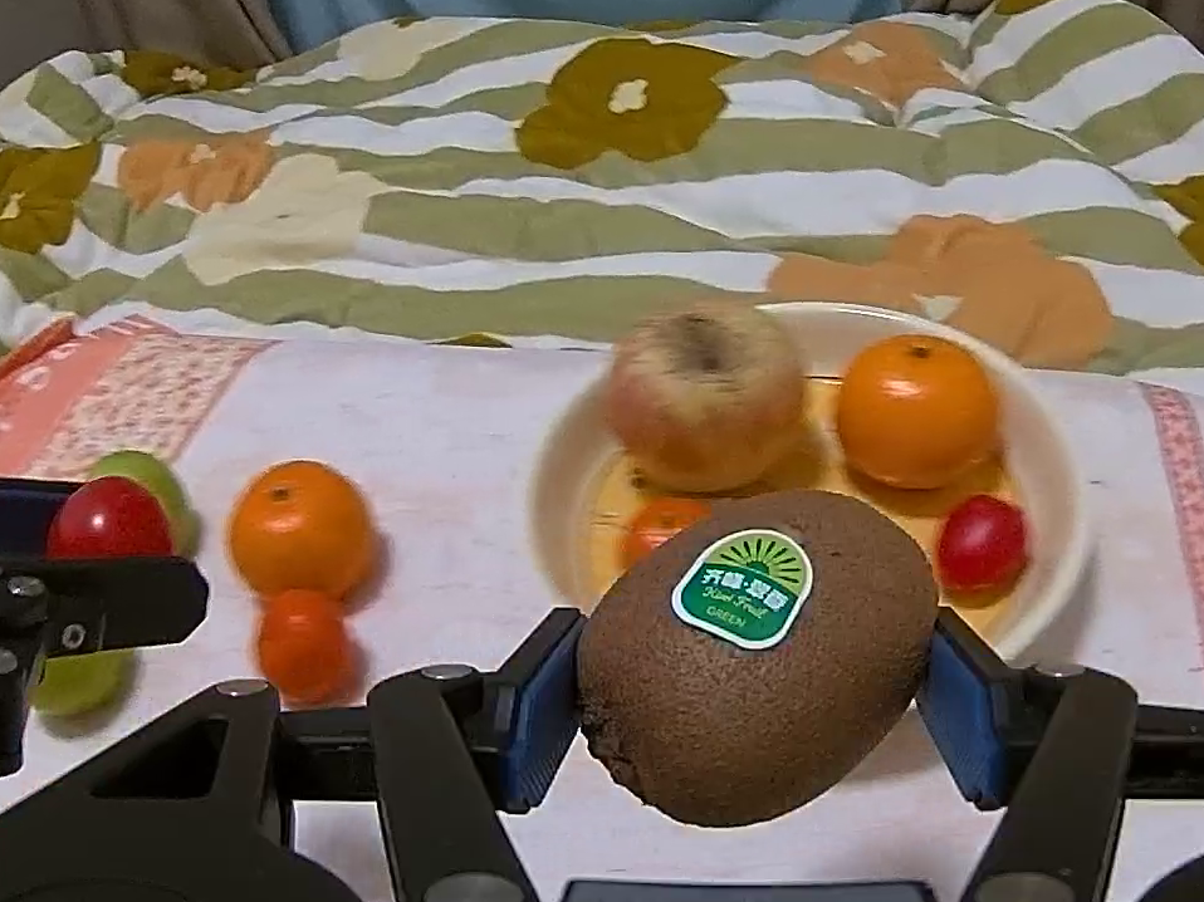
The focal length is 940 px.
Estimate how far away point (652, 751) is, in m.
0.12
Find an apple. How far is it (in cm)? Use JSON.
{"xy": [706, 388], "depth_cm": 31.5}
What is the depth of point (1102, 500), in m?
0.34
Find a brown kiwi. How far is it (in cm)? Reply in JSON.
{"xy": [720, 734], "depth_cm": 11.4}
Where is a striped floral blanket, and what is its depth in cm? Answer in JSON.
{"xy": [1042, 173], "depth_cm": 83.5}
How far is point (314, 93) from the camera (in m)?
1.21
